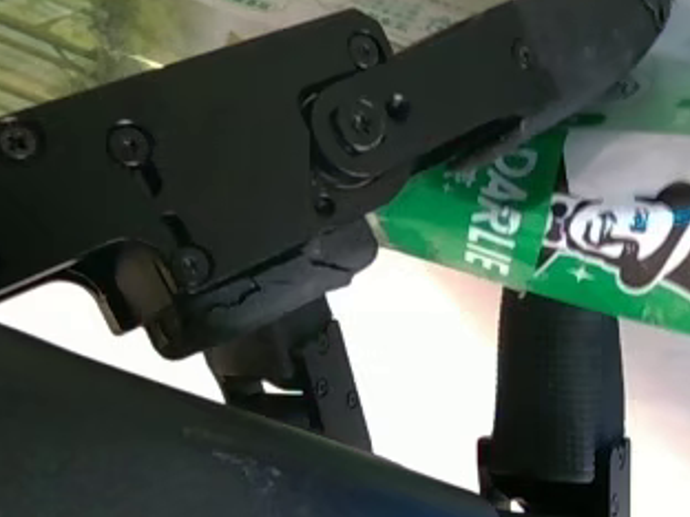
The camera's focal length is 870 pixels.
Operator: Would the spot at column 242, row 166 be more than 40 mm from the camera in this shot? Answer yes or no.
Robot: yes
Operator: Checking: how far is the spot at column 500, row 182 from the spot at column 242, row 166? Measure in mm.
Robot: 48
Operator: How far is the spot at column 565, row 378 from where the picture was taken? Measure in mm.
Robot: 129
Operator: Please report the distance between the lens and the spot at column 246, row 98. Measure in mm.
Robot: 86
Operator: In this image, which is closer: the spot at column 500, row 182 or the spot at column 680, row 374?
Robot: spot at column 500, row 182
